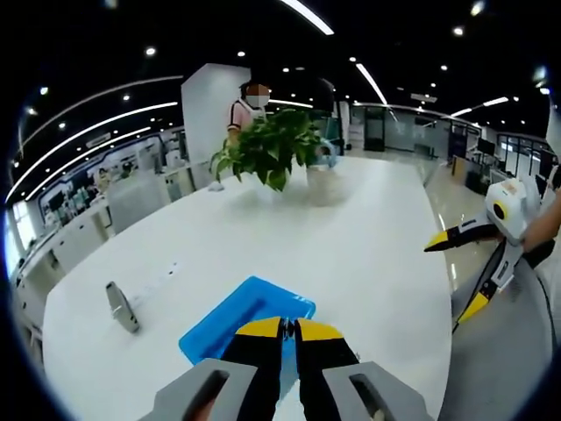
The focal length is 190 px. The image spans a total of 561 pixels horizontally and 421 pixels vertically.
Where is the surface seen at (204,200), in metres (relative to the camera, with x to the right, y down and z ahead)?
(-0.410, -0.134, 0.809)

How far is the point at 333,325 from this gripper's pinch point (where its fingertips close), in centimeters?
18.1

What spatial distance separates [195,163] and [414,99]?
601.7 centimetres

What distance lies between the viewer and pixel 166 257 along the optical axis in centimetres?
43.6

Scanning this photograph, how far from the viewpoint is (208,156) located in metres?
2.937

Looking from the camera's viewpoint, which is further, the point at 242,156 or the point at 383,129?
the point at 383,129

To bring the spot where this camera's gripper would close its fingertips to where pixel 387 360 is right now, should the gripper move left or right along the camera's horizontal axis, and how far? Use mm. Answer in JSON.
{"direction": "right", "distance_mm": 134}

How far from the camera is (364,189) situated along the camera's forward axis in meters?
0.749

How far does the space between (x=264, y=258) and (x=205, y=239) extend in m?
0.212

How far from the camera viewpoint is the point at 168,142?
11.558ft

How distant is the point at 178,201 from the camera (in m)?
0.860

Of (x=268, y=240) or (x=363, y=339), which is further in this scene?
(x=268, y=240)

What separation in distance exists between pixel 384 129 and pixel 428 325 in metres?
6.163

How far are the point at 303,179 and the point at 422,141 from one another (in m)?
5.775

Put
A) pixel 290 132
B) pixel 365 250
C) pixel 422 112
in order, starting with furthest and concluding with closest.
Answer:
pixel 422 112
pixel 290 132
pixel 365 250

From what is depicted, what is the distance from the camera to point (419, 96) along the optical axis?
3187mm

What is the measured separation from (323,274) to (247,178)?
2.806 ft

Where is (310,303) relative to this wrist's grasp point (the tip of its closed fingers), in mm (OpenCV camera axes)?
(24, 44, 123)

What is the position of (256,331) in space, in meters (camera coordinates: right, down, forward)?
(-0.018, 0.053, 0.085)

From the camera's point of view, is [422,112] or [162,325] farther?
[422,112]

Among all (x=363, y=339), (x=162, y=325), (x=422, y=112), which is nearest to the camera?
(x=363, y=339)

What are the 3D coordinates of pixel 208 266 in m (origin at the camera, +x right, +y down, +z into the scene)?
(-0.195, 0.089, 0.401)

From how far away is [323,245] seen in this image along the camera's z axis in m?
0.441

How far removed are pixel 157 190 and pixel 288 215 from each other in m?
1.159

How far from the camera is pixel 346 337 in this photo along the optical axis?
23.5 centimetres

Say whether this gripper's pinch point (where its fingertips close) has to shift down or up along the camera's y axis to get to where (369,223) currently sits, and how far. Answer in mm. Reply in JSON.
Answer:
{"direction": "up", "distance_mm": 74}

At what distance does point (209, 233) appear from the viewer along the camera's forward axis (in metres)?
0.531
